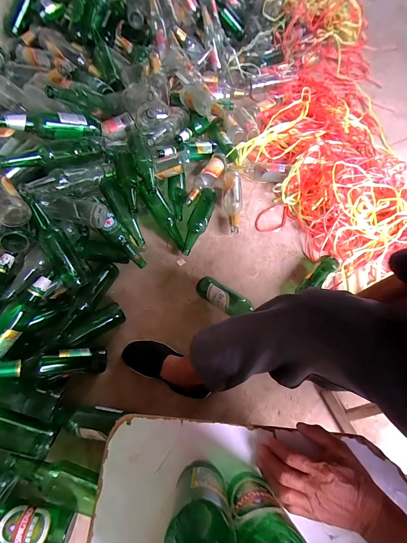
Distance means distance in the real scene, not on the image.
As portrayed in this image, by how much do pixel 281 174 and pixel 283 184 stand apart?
0.193ft

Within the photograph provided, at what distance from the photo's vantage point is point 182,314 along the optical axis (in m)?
0.74

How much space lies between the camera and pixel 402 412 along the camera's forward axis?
1.107 feet

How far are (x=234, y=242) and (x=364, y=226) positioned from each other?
0.43 m

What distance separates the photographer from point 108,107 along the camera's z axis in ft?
2.61

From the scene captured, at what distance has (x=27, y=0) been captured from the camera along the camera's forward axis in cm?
89.5

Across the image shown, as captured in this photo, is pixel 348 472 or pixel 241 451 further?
pixel 241 451

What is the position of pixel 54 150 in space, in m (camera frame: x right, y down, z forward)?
(-0.418, -0.340, 0.692)

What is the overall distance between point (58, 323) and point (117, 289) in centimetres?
18.6

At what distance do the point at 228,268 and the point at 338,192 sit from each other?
0.46 m

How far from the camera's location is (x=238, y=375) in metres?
0.47

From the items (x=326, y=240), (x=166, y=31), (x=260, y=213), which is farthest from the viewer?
(x=166, y=31)

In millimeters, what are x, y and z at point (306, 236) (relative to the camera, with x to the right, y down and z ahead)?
(359, -124, 863)

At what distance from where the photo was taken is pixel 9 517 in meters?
0.50

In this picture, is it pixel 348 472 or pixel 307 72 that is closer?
pixel 348 472

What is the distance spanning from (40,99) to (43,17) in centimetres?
56.7

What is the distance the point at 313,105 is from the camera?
113.9 cm

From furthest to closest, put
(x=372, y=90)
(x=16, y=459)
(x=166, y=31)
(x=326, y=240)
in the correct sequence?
(x=372, y=90) → (x=166, y=31) → (x=326, y=240) → (x=16, y=459)

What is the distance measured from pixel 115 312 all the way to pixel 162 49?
1.08 meters

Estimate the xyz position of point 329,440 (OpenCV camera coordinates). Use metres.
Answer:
(0.186, 0.250, 0.365)

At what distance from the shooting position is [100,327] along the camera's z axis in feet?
2.22

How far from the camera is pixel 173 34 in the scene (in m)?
1.03
